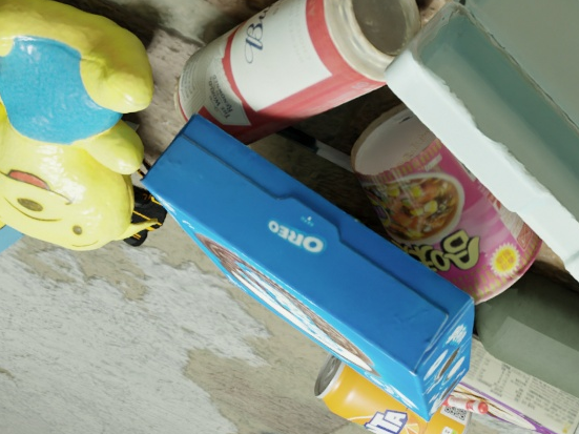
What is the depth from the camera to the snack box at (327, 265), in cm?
63.3
